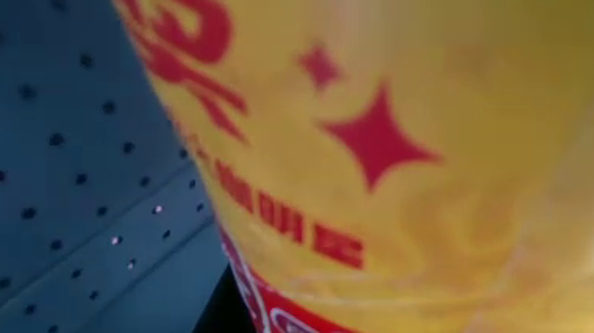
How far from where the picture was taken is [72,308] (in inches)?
10.45

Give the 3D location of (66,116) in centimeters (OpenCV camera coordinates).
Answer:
(-9.0, -1.9, 21.2)

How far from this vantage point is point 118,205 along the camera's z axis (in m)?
0.26

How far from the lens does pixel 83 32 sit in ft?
0.66

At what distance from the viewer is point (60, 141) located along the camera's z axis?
217 millimetres

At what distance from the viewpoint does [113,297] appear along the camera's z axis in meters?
0.28

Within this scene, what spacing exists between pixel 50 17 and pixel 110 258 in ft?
0.42

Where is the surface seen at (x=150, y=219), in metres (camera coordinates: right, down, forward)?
(-0.077, 0.029, 0.278)

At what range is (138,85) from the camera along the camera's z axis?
9.04 inches

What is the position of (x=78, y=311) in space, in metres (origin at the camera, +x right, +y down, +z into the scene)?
(-0.113, 0.076, 0.271)

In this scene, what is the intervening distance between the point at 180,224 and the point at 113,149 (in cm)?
7.5

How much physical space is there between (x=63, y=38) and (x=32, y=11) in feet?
0.05

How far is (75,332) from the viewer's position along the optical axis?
0.28m

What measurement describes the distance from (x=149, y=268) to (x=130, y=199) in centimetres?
5.6

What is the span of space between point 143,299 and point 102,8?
0.17 metres

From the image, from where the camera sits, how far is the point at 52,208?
8.96 inches

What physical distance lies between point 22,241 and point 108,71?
0.266 ft

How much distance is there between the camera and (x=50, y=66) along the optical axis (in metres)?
0.20
